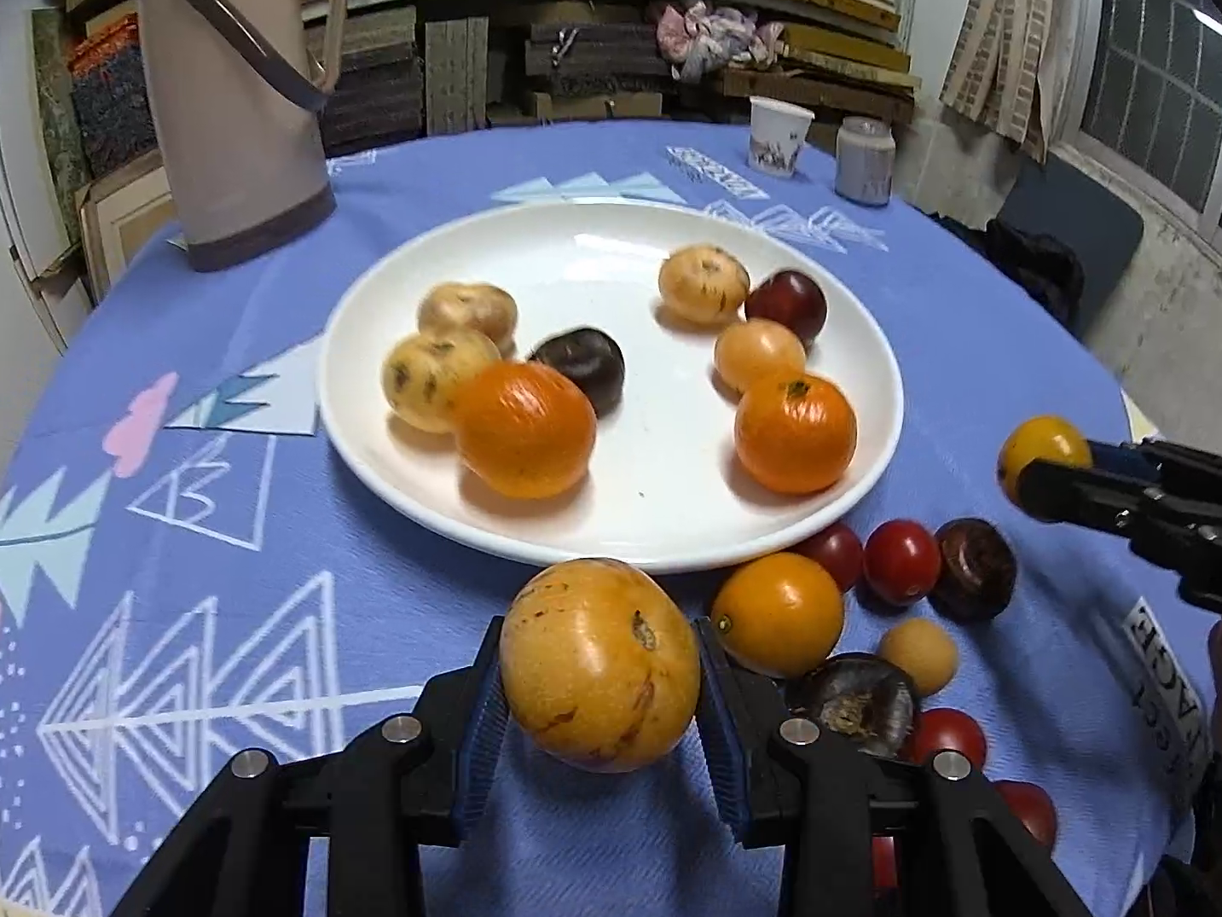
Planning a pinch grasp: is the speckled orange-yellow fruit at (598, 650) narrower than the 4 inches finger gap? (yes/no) Yes.
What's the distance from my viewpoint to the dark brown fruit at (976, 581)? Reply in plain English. 6.1 inches or so.
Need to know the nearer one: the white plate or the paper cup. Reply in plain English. the white plate
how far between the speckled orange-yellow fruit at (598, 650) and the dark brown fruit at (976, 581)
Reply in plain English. That's roughly 6.0 inches.
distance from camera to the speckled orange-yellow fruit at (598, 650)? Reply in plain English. Looks like 3.5 inches.
